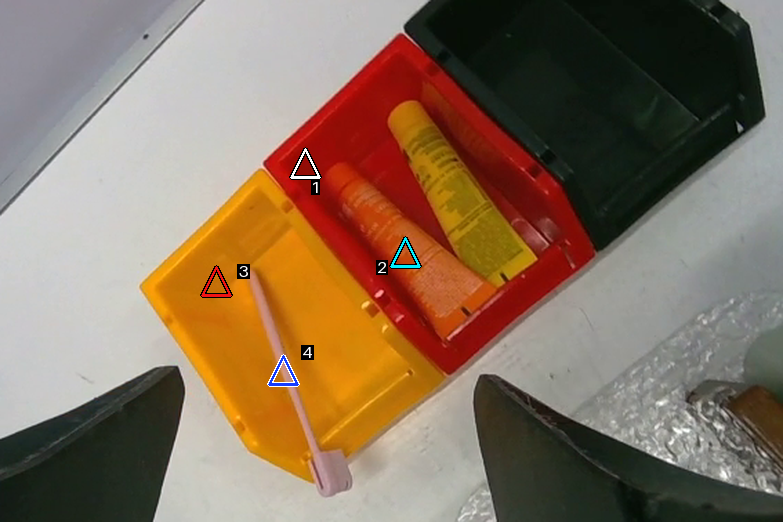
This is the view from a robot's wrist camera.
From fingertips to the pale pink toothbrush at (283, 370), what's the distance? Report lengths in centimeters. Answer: ~23.9 cm.
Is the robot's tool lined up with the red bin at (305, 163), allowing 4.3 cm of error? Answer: No.
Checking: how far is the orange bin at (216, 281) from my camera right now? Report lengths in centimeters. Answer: ~40.7 cm.
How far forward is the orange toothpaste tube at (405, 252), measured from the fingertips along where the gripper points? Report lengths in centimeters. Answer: ~18.0 cm.
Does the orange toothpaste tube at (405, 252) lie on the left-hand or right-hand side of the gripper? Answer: Right.
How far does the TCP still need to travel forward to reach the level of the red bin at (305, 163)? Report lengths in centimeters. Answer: ~23.3 cm.
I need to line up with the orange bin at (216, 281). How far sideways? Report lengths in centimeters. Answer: Left: 9.4 cm.
